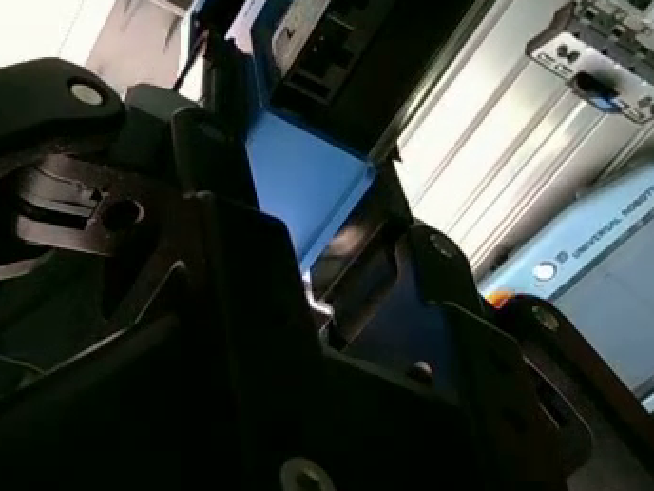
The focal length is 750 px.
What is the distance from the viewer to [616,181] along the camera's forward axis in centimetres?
59.1

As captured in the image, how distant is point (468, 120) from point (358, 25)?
1.543 ft

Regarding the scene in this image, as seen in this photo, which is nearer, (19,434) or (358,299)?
(19,434)

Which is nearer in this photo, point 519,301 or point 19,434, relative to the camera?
point 19,434

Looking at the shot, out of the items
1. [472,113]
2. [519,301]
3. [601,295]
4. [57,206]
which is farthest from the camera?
[601,295]

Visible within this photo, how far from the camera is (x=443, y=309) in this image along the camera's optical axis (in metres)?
0.11

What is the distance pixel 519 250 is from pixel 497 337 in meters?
0.53

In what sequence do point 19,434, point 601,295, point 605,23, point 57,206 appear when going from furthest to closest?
point 601,295 > point 605,23 > point 57,206 > point 19,434

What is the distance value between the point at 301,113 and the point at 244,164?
0.087 ft

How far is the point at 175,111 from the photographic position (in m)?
0.12

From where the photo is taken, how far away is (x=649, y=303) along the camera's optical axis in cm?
66.3

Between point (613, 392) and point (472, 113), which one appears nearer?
point (613, 392)

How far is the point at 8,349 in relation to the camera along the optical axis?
1.71m

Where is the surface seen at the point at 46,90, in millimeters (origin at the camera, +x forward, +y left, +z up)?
(97, 38, 21)

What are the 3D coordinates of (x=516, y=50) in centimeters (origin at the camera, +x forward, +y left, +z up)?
(55.4, -13.7, 14.2)

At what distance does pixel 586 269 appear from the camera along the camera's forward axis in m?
0.63

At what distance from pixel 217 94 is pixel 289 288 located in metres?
0.06

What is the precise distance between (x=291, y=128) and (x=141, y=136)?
2.9cm

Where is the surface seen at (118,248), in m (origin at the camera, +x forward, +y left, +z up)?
(0.106, 0.030, 0.000)

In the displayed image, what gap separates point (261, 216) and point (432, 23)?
0.172 feet

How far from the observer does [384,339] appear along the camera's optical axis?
0.12 meters

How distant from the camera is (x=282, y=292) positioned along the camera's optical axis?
8.7cm

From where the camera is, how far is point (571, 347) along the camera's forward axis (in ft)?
0.41
